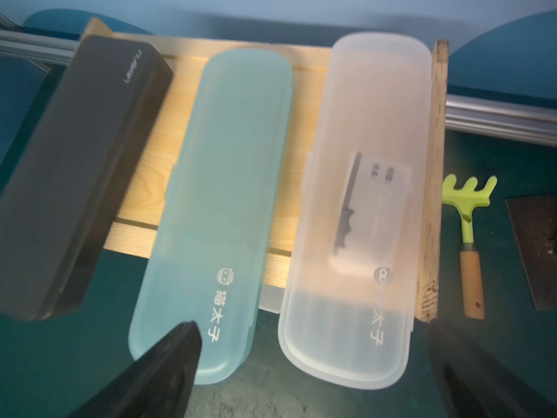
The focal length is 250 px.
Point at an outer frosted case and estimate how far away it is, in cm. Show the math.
Pixel: (347, 316)
Endpoints: (336, 383), (391, 34)
Span in pixels = sqrt((391 - 336)^2 + (383 - 34)^2) = 353 px
True span: about 22.1 cm
Depth = focal length * true span / span in pixels = 250 * 22.1 / 353 = 15.7 cm
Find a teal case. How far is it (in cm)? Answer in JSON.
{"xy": [202, 280], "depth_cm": 15.8}
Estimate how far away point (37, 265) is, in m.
0.161
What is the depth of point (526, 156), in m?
0.380
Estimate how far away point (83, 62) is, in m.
0.199
